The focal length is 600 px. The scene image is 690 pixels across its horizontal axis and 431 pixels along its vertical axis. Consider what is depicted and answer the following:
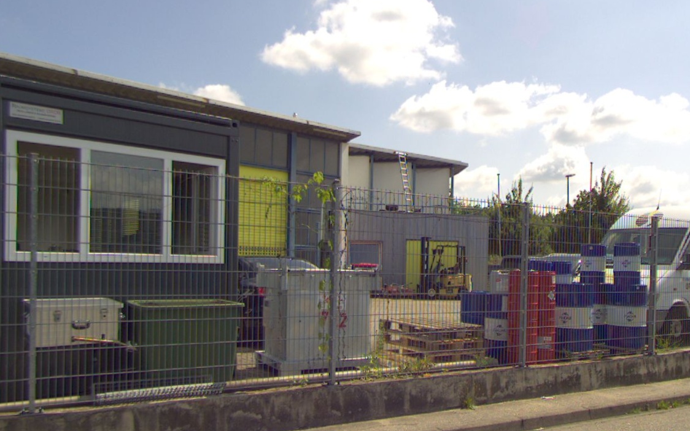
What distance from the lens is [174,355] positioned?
542 cm

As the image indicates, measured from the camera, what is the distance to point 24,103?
5534mm

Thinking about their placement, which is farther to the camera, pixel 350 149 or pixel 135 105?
pixel 350 149

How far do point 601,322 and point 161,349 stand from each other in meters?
6.32

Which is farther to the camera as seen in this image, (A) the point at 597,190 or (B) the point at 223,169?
(A) the point at 597,190

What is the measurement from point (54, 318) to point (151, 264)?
1304 mm

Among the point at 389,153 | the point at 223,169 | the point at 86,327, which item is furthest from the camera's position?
the point at 389,153

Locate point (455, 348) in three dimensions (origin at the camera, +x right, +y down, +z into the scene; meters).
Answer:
(1.40, 1.61, 7.45)

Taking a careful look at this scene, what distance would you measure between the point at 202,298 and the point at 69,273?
119 cm

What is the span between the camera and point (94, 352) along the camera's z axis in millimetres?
5654

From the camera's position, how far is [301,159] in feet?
87.3

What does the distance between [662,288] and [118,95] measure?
8528 millimetres

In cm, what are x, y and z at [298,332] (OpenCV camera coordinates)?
(-44, 109, 583)

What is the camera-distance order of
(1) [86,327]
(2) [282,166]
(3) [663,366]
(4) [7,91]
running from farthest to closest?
(2) [282,166], (3) [663,366], (4) [7,91], (1) [86,327]

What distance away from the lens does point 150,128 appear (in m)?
6.23

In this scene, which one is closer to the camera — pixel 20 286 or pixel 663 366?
pixel 20 286

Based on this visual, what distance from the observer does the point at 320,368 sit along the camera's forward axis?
5.90 meters

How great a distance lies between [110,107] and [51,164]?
596cm

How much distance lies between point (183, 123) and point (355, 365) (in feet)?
9.75

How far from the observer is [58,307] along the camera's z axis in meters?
5.15

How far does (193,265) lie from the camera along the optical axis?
5335mm

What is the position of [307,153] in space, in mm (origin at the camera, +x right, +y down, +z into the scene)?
(-1514, -2483, 26155)

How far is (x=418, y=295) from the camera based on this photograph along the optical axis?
73.6 ft
